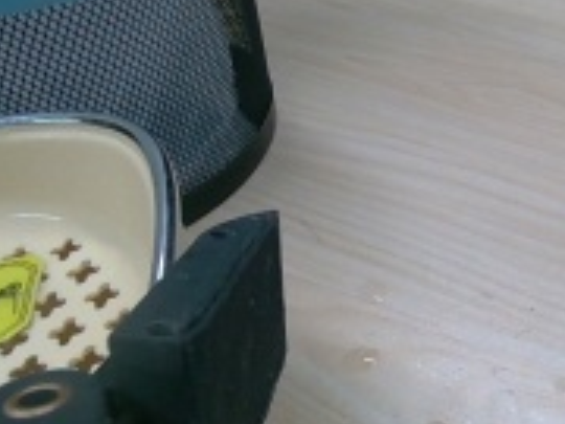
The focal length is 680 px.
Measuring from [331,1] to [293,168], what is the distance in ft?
0.625

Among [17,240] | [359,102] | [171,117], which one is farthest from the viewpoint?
[359,102]

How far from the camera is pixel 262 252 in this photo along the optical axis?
0.313 ft

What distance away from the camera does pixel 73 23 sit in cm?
27.3

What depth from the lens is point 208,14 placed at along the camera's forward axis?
317 mm

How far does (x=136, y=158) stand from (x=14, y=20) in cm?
12.6

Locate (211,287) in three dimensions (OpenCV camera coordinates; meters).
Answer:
(-0.008, 0.009, 0.081)

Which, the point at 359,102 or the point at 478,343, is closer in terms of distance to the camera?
the point at 478,343

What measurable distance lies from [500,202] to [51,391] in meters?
0.269

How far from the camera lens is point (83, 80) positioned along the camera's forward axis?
28.7 cm

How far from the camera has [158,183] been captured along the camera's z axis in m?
0.158

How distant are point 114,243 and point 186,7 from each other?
0.508 feet

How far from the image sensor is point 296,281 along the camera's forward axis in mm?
304

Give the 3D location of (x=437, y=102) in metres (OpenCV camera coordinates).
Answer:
(0.088, -0.063, 0.379)

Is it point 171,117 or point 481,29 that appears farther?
point 481,29

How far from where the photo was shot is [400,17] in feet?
1.515

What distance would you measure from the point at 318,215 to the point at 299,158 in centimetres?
4.8

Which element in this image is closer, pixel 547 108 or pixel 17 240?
pixel 17 240

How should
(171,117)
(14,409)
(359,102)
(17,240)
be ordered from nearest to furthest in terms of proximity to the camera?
(14,409)
(17,240)
(171,117)
(359,102)

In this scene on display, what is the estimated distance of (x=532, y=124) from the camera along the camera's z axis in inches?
13.68

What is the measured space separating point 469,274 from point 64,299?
0.552 ft

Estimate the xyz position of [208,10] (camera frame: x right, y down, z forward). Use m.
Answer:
(-0.031, -0.089, 0.317)

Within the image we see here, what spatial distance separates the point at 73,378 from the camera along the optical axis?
0.073m
